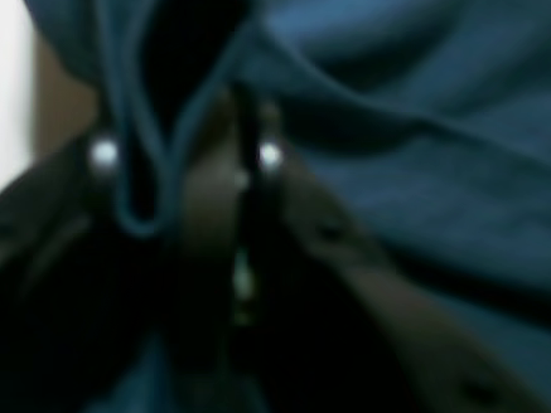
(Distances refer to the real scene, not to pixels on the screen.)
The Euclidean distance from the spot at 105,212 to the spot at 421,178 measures 3.3in.
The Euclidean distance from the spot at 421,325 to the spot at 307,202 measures 1.1in.
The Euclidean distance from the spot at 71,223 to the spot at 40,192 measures 0.4in.
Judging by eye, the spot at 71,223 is 3.5in from the camera.
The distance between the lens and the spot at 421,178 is 6.2in.
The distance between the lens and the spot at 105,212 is 3.7in.
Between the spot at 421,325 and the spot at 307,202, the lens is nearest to the spot at 421,325.
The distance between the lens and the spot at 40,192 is 3.7in.
